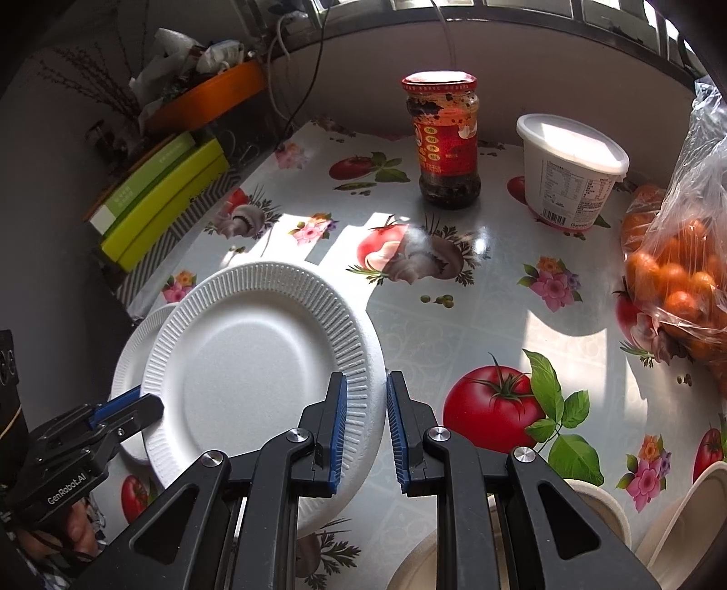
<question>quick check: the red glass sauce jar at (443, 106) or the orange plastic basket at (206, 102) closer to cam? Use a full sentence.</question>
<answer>Of the red glass sauce jar at (443, 106) and the orange plastic basket at (206, 102), the camera is closer to the red glass sauce jar.</answer>
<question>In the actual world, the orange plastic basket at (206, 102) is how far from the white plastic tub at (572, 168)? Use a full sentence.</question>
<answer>The straight-line distance between the orange plastic basket at (206, 102) and the white plastic tub at (572, 168) is 533 millimeters.</answer>
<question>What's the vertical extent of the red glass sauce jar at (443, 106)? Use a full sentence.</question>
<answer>The red glass sauce jar at (443, 106) stands 135 millimeters high.</answer>
